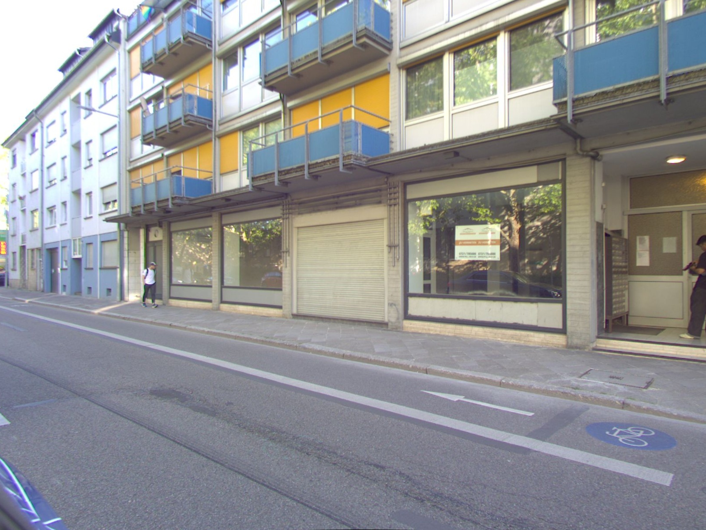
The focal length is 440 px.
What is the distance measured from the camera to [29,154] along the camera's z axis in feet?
115

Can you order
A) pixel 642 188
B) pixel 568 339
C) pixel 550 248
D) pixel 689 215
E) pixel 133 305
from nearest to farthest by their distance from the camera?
pixel 568 339 < pixel 689 215 < pixel 642 188 < pixel 133 305 < pixel 550 248

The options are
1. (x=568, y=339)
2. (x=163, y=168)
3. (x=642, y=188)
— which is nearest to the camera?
(x=568, y=339)

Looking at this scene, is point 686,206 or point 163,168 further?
point 163,168

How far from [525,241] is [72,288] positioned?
1034 inches

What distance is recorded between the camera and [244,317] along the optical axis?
13884 mm

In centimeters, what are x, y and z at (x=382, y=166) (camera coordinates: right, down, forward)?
(64, -206, 949)

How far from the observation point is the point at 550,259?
21.3 m

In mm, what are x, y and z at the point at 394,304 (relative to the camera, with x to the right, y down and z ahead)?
(957, 885, 10189)

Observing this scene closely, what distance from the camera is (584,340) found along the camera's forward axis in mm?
7393

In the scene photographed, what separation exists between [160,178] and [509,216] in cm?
1418

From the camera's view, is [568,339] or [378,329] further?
[378,329]

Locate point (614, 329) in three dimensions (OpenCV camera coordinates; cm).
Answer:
(482, 115, 798)

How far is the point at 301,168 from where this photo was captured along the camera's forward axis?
34.3 feet

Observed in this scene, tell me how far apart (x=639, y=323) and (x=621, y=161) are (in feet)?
10.9

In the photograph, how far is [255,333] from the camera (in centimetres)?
1053

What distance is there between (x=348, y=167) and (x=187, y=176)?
10.1 metres

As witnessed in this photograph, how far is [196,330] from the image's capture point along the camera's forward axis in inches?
467

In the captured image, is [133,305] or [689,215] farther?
[133,305]

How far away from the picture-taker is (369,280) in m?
10.9

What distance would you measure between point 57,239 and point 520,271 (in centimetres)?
2867

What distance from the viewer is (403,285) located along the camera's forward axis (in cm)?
1007

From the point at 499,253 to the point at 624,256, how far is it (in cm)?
286
